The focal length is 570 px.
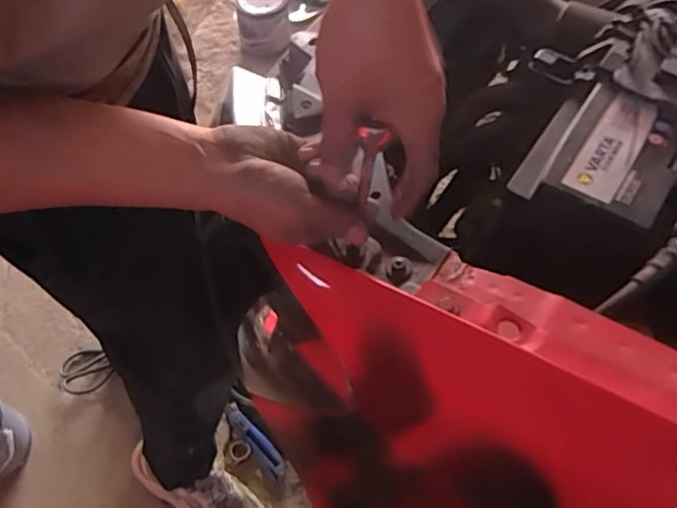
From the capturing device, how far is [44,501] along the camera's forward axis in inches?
39.76

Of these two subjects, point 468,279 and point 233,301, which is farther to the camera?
point 233,301

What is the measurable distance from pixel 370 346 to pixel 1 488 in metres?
0.99

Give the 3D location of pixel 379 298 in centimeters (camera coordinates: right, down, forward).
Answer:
(2.6, 3.0, 39.4)

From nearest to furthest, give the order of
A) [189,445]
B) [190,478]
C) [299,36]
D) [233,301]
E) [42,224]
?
[42,224] < [233,301] < [299,36] < [189,445] < [190,478]

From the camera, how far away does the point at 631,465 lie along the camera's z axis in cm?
32.2

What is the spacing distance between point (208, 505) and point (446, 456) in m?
0.74

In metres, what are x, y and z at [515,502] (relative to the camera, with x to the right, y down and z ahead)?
(0.104, 0.149, 0.358)

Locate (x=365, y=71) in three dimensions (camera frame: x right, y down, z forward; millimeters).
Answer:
(14, -101, 324)

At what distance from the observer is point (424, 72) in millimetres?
328

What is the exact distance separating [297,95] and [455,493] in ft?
1.31

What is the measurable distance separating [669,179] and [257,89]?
1.340ft

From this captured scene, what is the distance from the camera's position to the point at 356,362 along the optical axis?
1.353ft

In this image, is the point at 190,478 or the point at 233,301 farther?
the point at 190,478

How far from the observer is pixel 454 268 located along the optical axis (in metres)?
0.46

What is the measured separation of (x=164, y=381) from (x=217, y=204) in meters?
0.39

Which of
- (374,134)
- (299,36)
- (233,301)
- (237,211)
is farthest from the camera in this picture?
(299,36)

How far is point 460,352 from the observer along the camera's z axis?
1.219ft

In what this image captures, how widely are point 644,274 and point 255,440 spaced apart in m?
0.85

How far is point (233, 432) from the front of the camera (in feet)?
3.68

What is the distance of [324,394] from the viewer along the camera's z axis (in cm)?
46.3

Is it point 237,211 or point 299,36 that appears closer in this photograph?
point 237,211

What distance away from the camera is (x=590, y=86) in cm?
55.1
